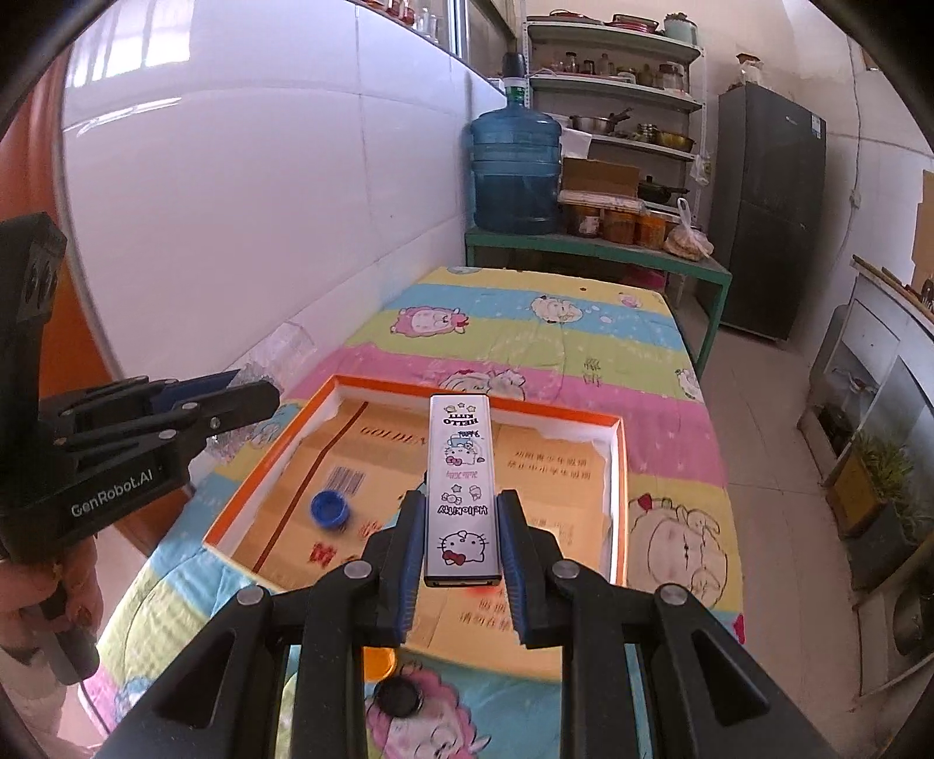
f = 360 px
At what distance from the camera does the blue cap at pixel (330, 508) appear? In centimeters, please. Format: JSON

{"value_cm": 26.6}

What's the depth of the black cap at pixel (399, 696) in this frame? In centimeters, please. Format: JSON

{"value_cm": 16.1}

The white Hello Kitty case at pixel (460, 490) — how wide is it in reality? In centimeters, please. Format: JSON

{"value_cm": 2.4}

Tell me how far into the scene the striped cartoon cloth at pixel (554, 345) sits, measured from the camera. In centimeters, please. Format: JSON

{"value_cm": 47.2}

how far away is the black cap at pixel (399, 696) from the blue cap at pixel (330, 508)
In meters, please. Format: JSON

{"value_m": 0.156}

